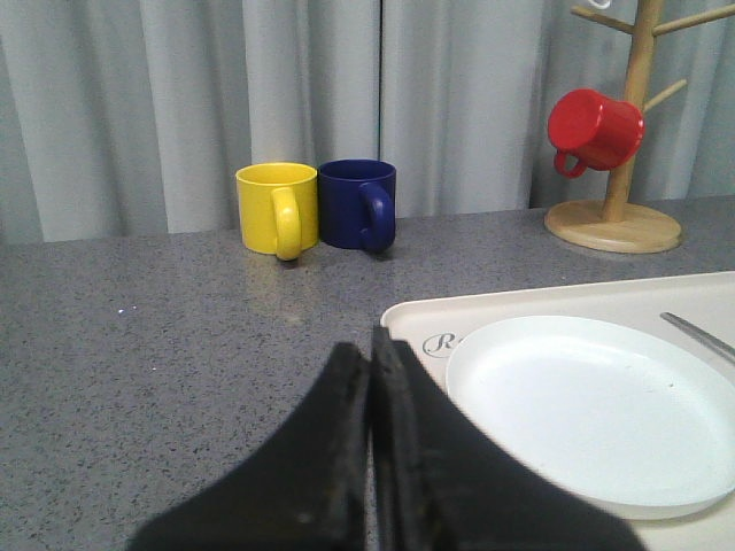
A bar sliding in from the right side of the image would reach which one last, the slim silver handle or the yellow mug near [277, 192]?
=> the yellow mug
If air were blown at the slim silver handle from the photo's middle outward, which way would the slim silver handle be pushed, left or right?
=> right
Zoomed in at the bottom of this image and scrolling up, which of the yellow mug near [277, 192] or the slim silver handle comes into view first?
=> the slim silver handle
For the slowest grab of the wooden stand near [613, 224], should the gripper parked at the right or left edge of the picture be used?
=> left
